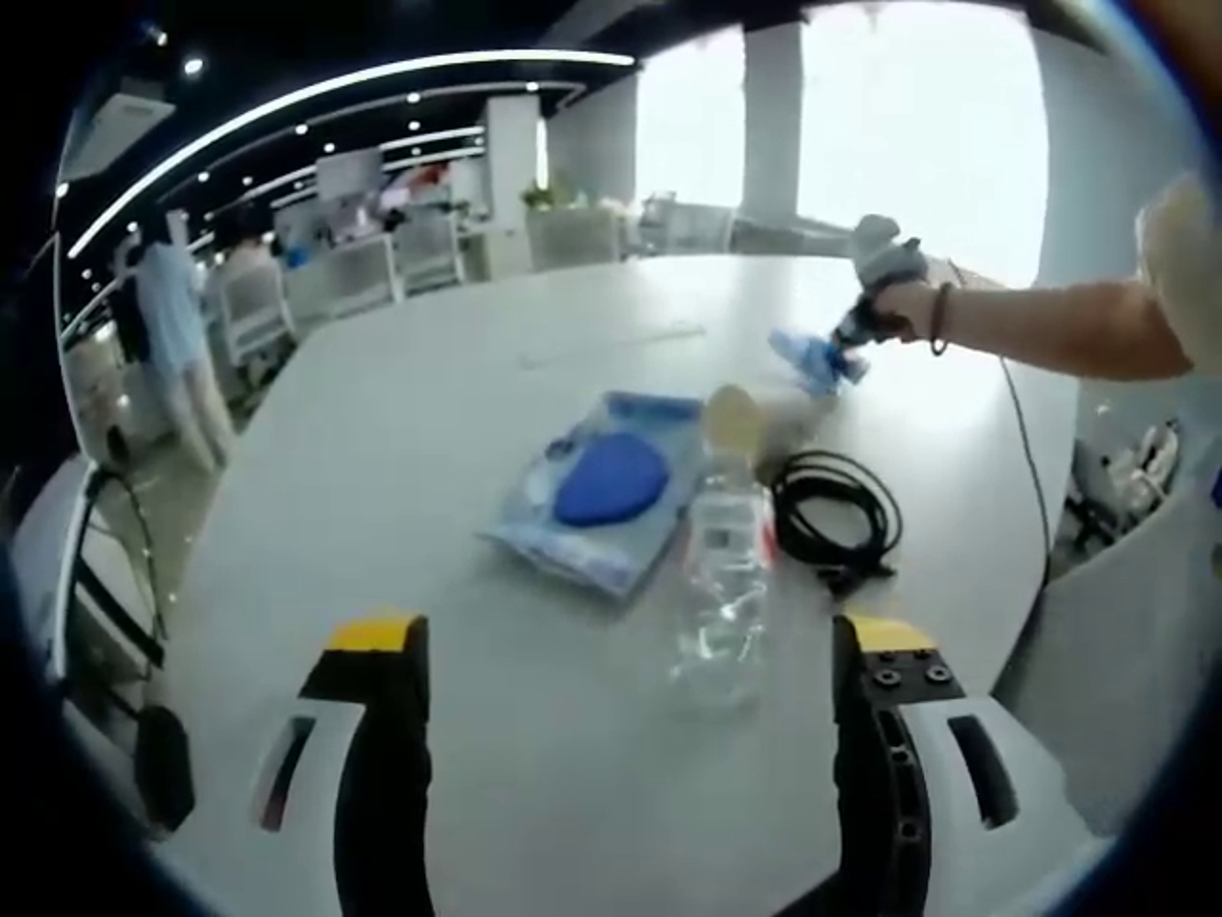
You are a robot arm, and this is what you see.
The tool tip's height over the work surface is 97 mm.
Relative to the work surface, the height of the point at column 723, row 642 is 35 mm.
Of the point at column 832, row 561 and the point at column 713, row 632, the point at column 832, row 561 is lower.
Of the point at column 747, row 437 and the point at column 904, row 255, the point at column 904, row 255 is higher.
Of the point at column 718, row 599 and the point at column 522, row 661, the point at column 718, row 599 is higher.
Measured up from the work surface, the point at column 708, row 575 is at 46 mm.
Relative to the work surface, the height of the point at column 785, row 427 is 45 mm.
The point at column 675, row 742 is 0 mm above the work surface.
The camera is 212 mm above the work surface.
